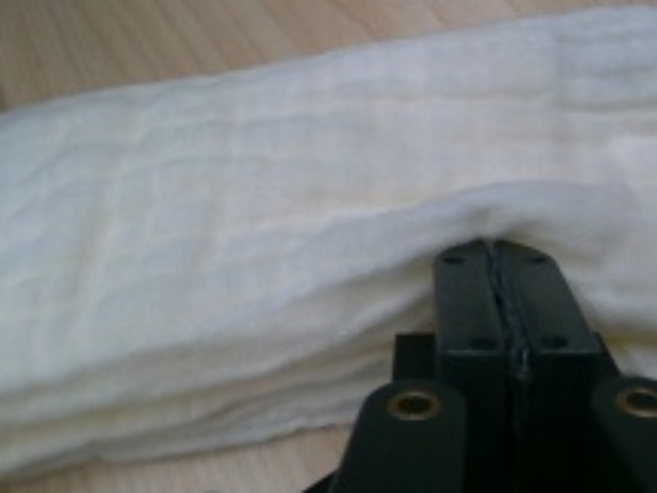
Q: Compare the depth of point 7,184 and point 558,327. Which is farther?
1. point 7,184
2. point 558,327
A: 1.
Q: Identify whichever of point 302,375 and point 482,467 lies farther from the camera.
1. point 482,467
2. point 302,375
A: 2.
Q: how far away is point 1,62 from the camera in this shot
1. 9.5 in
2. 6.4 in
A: 2.
